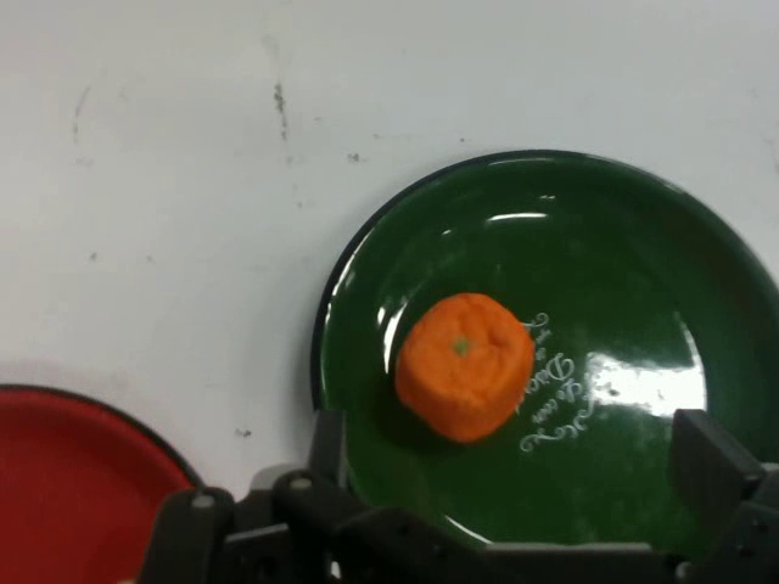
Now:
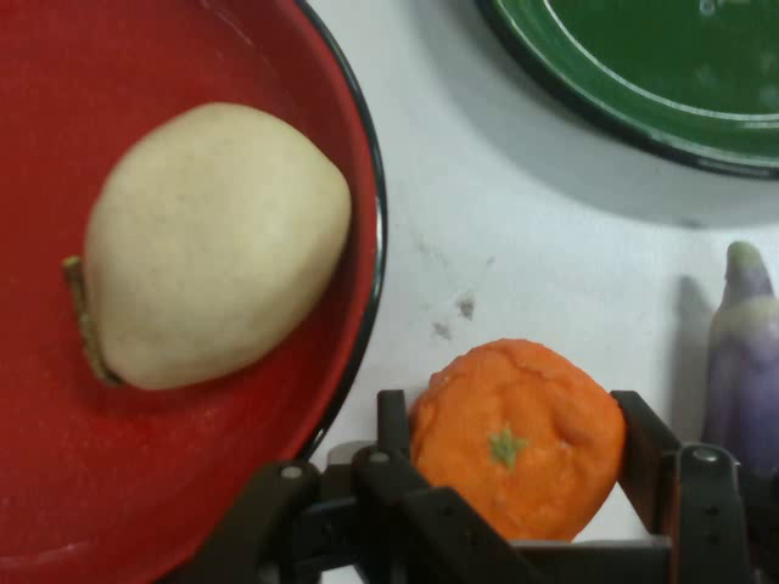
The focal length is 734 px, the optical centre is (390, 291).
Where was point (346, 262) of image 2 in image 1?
out of view
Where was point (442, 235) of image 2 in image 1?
out of view
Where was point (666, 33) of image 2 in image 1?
[502, 470]
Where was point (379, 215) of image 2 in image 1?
out of view
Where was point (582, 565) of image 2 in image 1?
on the gripper
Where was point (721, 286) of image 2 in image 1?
out of view
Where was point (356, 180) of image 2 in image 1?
out of view
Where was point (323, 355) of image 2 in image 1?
out of view
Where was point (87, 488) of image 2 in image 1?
out of view
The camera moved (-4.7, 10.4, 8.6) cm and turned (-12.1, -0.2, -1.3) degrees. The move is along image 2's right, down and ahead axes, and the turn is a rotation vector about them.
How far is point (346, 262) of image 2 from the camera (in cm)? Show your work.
Same point in image 1: out of view, so can't triangulate
Estimated depth ~ 23.2 cm
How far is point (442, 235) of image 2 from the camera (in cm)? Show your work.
Same point in image 1: out of view, so can't triangulate
Estimated depth ~ 25.9 cm
